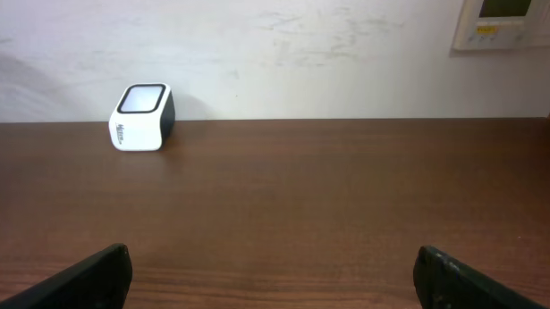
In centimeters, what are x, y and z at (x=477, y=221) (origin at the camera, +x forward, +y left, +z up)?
(35.2, -24.5, -8.2)

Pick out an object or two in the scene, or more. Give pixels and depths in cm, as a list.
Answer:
- wall panel [509,19]: 52.3 cm
- scanner [141,118]: 49.3 cm

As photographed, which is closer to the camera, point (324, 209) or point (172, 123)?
point (324, 209)

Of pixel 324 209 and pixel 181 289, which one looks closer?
pixel 181 289

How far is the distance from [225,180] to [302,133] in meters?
0.206

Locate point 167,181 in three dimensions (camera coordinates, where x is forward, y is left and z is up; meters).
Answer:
(0.434, 0.161, -0.041)

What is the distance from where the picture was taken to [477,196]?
39.5 cm

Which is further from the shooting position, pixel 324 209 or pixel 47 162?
pixel 47 162

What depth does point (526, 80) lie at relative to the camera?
0.589 metres

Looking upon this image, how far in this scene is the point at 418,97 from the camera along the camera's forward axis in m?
0.611

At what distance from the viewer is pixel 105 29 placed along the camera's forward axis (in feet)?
1.800

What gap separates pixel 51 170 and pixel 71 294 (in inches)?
20.11

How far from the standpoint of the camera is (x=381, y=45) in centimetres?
56.0

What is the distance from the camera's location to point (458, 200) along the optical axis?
38.8 centimetres

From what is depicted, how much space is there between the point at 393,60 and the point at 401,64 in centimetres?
1.8

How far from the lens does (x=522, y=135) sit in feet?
1.814

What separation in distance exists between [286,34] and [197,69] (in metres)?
0.191

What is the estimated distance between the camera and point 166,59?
575 millimetres
